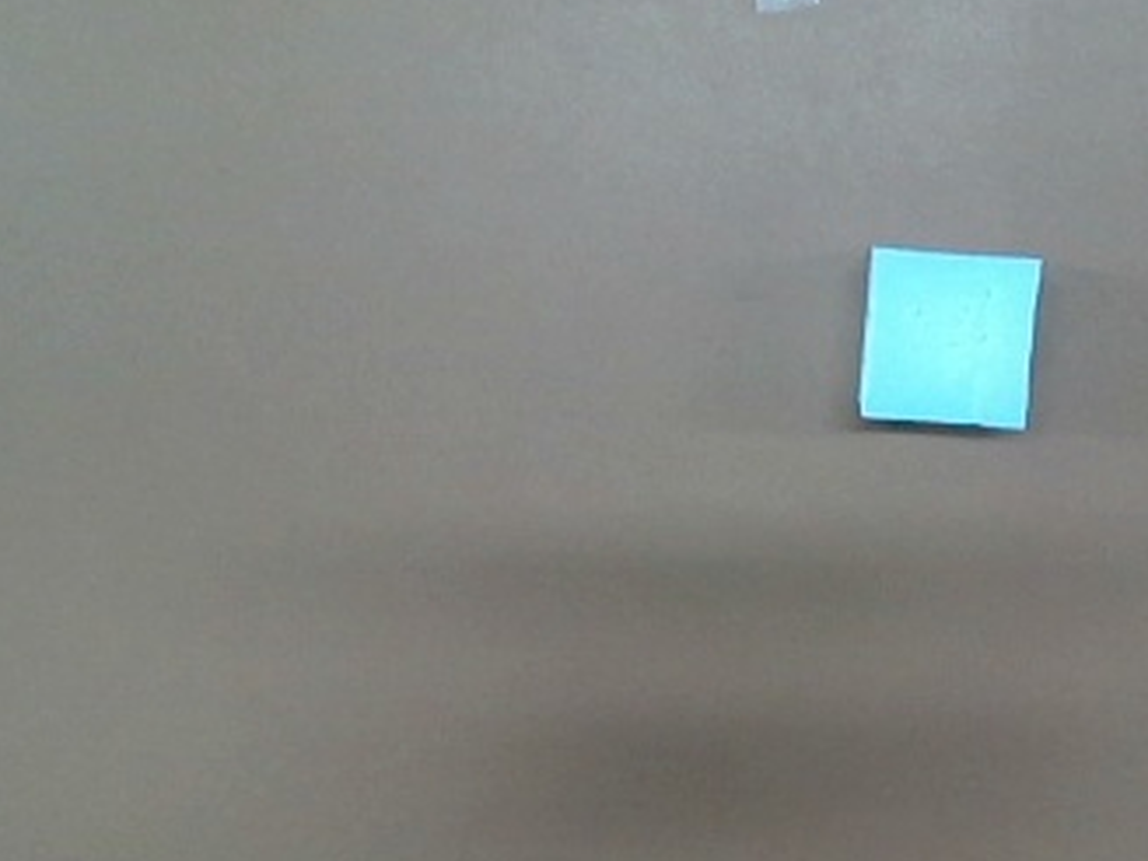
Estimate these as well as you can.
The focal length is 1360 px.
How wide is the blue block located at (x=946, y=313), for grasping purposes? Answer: 0.063 m
